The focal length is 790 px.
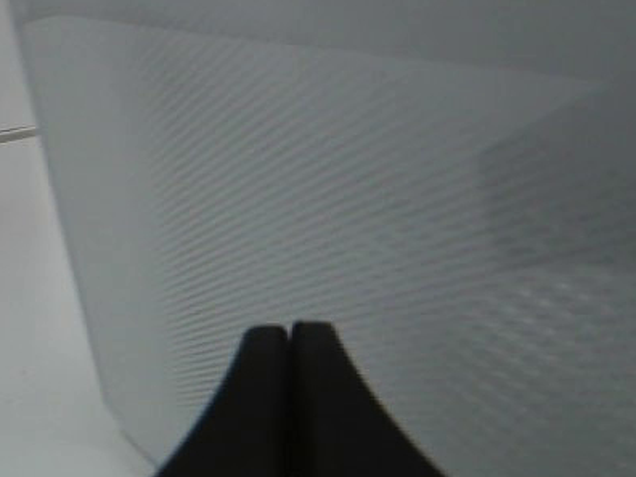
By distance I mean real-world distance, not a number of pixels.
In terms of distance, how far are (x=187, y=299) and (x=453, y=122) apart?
12.1 centimetres

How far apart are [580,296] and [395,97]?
4.5 cm

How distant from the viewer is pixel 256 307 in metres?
0.203

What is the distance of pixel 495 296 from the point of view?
0.469 ft

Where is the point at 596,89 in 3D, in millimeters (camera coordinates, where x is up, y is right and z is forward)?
(21, 39, 112)

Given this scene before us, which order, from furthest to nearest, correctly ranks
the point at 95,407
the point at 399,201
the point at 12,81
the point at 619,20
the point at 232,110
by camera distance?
the point at 12,81
the point at 95,407
the point at 232,110
the point at 399,201
the point at 619,20

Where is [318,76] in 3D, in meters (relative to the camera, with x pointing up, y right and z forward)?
(0.031, 0.000, 0.148)

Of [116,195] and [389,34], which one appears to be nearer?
[389,34]

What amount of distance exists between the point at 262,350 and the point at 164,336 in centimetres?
15.1

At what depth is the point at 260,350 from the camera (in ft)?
0.354

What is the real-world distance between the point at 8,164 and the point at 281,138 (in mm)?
355

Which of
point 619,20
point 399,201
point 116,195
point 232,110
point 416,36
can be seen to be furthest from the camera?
point 116,195

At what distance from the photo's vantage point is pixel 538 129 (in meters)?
0.121

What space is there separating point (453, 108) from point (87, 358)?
0.268m

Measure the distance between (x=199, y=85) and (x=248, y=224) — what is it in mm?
34

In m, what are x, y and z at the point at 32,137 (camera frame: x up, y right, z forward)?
(0.064, -0.180, 0.493)

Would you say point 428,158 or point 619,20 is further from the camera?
point 428,158

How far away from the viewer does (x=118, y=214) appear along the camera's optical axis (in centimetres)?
23.6

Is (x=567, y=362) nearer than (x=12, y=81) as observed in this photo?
Yes

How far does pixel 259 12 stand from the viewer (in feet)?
0.498

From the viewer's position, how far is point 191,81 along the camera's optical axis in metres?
0.178

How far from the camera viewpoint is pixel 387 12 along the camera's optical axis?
0.428 feet

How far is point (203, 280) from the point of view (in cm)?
21.7
